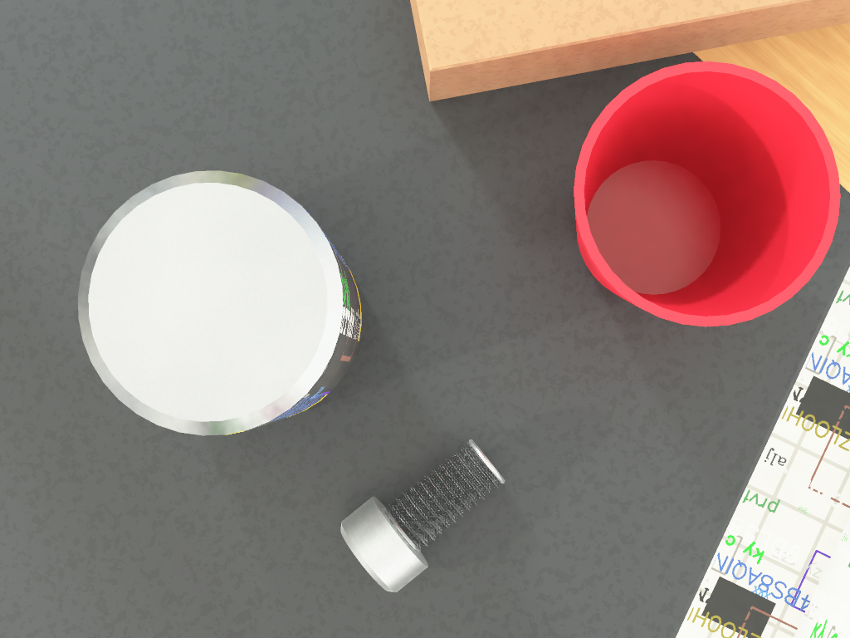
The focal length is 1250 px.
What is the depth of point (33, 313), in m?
0.45
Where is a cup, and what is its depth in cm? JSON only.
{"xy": [705, 194], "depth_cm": 45.1}
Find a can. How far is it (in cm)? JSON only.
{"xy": [217, 305], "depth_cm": 34.3}
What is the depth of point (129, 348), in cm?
34.3
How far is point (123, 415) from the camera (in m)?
0.45
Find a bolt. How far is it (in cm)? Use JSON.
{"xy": [415, 519], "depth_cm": 42.9}
